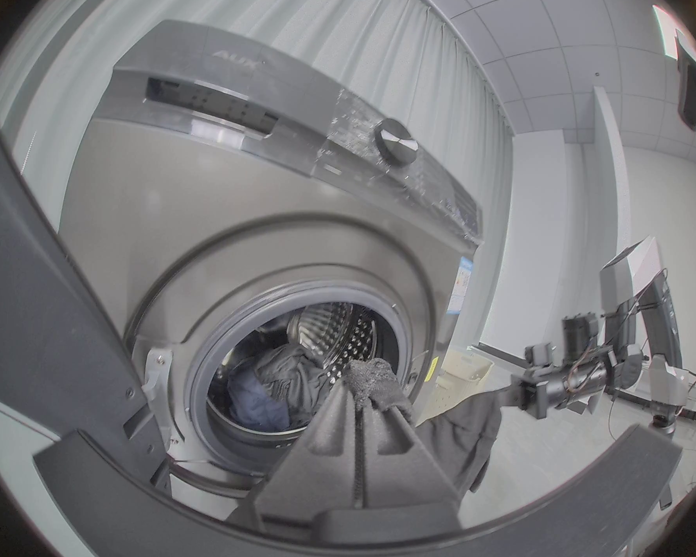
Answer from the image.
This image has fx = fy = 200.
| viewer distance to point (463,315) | 1.67 meters |
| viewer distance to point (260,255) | 0.18 meters |
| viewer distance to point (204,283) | 0.15 meters |
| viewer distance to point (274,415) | 0.35 meters |
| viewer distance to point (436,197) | 0.26 meters |
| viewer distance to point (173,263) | 0.13 meters |
